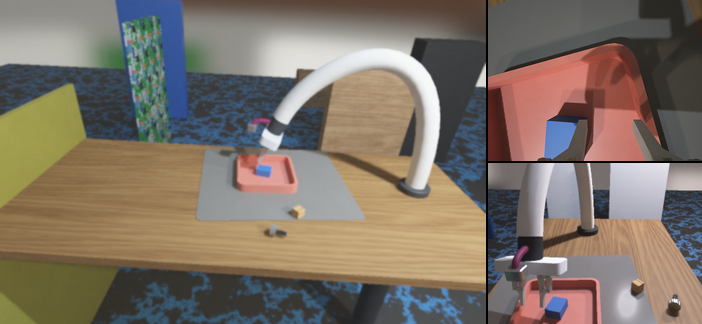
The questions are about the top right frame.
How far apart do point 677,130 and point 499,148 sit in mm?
214

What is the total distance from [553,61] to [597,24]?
0.245 ft

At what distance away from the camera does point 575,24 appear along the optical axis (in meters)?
0.138

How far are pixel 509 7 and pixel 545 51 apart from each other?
8.9cm

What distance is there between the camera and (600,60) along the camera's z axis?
0.128 meters

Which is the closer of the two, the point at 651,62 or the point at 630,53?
the point at 630,53

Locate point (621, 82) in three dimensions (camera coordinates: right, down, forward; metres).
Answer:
(0.031, 0.002, 0.123)

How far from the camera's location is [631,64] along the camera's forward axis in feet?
0.327

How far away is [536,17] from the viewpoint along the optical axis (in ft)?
0.476

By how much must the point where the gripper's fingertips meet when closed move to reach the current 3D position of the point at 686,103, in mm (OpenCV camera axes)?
(90, -13, 25)

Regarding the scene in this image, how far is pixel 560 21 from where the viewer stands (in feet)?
0.462

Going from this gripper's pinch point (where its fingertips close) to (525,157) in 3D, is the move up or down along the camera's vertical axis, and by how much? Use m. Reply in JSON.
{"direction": "down", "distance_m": 0.056}

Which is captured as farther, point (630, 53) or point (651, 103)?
point (651, 103)

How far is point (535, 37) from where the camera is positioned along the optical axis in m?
0.143

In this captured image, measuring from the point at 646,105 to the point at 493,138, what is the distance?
179 millimetres

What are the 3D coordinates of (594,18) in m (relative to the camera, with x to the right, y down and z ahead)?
(-0.001, -0.080, 0.136)

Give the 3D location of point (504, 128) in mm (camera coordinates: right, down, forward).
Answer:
(-117, 62, 135)

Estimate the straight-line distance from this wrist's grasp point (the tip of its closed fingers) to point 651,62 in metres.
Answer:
0.087

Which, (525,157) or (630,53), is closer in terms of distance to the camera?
(630,53)

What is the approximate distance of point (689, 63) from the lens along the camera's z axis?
0.393 ft

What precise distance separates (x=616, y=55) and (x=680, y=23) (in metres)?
0.087

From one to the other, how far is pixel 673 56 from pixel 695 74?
0.105 feet

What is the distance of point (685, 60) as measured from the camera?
0.121 m

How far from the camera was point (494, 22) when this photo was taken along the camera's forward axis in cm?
15.2
